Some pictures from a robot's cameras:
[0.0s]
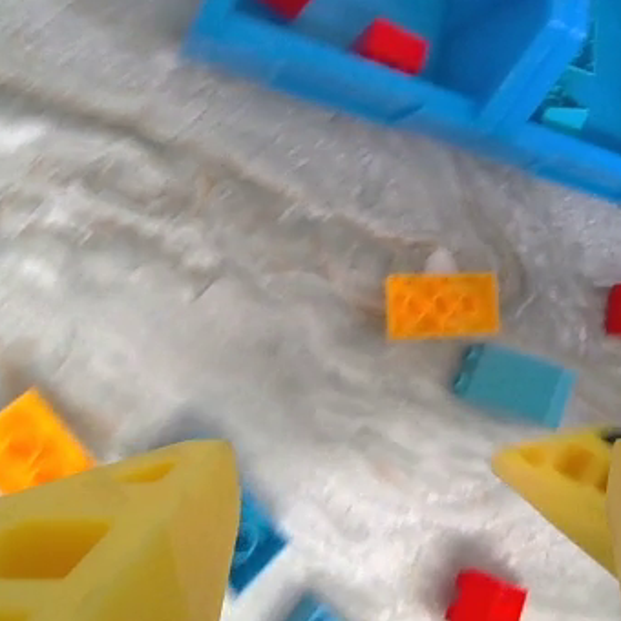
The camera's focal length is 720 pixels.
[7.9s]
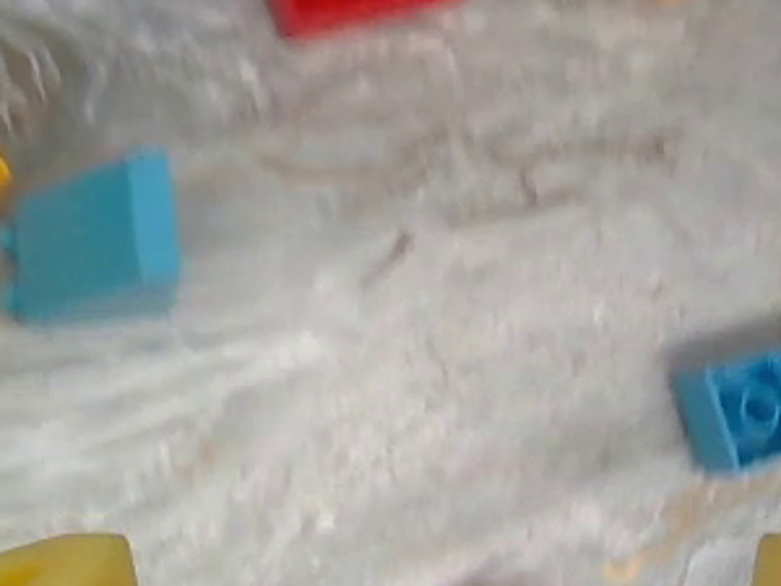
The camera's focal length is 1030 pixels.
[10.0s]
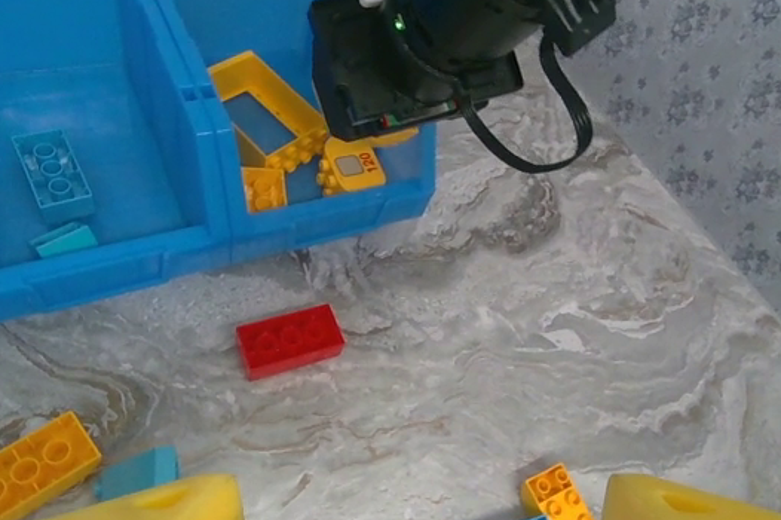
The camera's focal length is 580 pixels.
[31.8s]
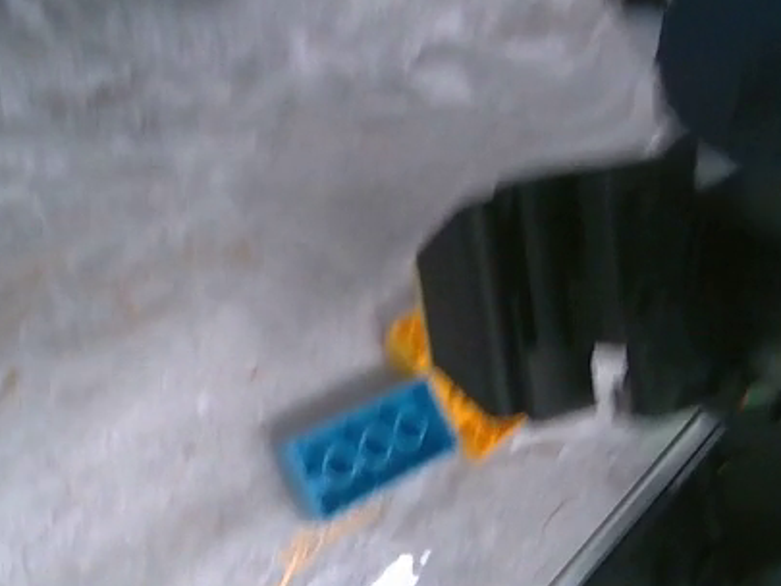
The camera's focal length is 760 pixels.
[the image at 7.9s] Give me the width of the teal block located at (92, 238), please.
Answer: To grasp the teal block located at (92, 238), the gripper must open about 3.7 centimetres.
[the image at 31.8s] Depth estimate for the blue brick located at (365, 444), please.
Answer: From where the picture was taken, the blue brick located at (365, 444) is about 28.4 centimetres away.
